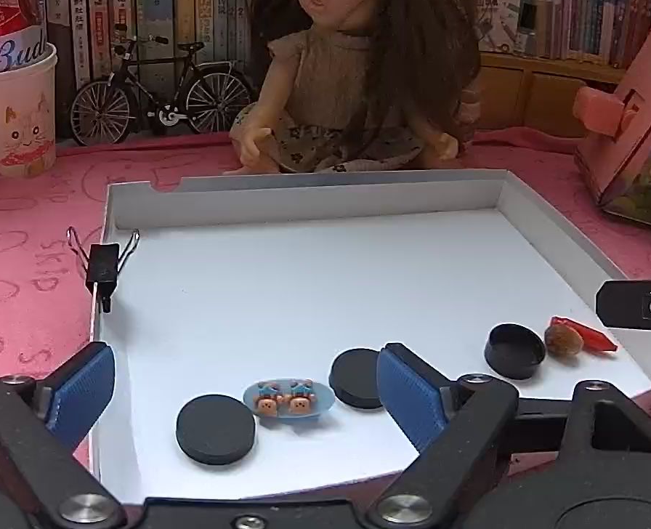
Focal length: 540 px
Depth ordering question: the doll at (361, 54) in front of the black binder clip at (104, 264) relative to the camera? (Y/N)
N
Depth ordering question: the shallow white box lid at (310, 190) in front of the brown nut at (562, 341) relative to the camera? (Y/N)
N
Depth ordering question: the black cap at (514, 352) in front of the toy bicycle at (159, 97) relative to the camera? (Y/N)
Y
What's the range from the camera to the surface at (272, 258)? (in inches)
Estimated at 13.2 in.
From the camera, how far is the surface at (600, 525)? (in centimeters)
Approximately 5.7 cm.
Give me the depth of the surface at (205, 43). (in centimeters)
It's 47.0 cm away.
